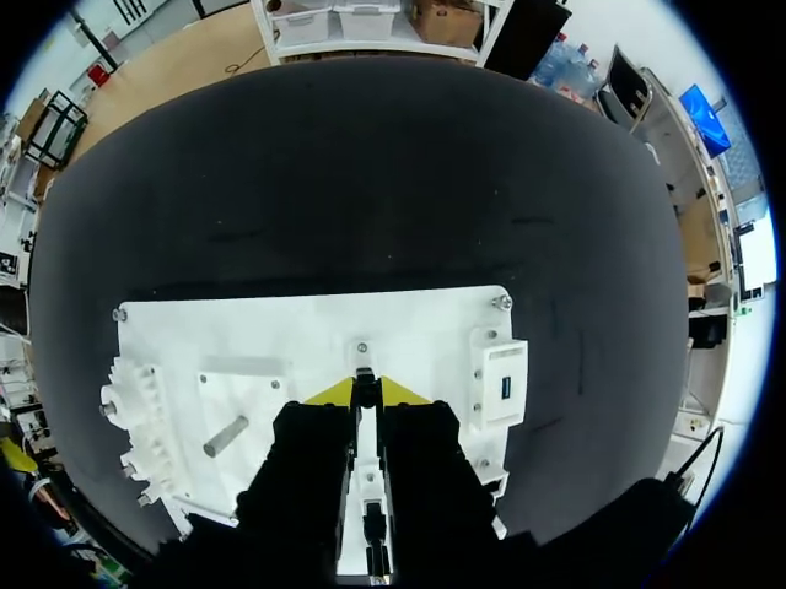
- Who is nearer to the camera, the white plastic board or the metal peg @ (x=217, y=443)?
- The metal peg is in front.
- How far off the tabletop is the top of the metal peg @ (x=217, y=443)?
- Its top is 5.1 centimetres up.
